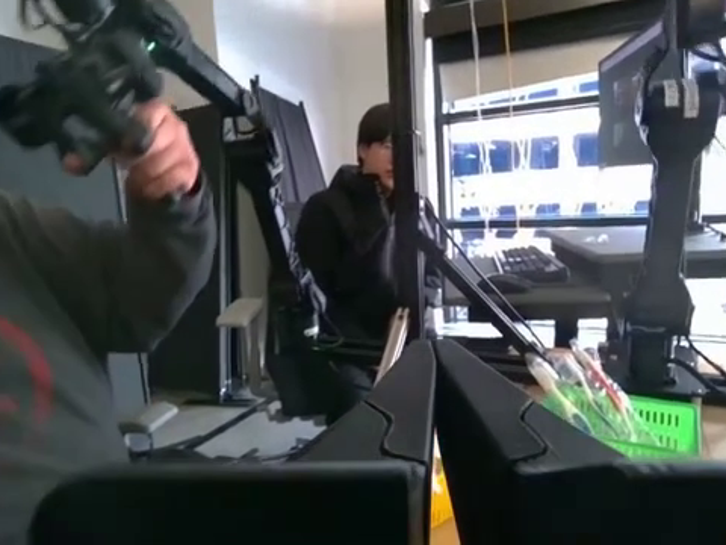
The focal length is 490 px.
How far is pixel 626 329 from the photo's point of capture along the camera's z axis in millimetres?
651

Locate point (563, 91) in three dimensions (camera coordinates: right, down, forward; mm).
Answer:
(1328, -1196, 3162)

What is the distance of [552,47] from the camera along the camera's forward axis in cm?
313.9

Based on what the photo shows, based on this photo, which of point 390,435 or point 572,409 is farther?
point 572,409

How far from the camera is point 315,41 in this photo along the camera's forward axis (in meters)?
3.262

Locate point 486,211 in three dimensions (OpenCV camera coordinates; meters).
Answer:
(0.901, -0.445, 3.527)

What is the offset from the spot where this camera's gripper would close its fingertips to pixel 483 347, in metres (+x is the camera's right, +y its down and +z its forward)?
(0.194, 0.112, 0.737)

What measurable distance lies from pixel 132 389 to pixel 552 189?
2.792 metres

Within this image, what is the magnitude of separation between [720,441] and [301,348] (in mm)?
684

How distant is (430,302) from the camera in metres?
0.830

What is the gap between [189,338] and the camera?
287.3 centimetres

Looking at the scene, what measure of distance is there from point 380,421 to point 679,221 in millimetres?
624

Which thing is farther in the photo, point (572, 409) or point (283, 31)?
point (283, 31)

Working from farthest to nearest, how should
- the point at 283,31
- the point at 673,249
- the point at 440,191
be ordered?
1. the point at 440,191
2. the point at 283,31
3. the point at 673,249

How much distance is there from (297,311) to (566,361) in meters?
0.523

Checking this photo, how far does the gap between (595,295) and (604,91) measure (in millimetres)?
698

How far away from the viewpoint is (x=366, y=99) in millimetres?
3460

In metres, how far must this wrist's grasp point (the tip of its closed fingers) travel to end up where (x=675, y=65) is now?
0.552

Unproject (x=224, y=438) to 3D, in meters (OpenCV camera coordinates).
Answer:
(-0.647, 0.780, 2.345)

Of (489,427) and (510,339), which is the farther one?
(510,339)

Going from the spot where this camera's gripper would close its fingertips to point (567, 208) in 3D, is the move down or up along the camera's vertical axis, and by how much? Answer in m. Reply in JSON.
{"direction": "up", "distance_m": 0.459}

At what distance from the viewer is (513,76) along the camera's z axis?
3.274 m

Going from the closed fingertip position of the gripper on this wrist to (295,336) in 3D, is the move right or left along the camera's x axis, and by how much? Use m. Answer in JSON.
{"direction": "left", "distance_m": 0.146}

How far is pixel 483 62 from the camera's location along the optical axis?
131.49 inches

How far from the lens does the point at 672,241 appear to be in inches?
22.59

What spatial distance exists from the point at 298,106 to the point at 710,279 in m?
2.672

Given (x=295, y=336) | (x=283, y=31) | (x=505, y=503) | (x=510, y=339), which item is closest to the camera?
(x=505, y=503)
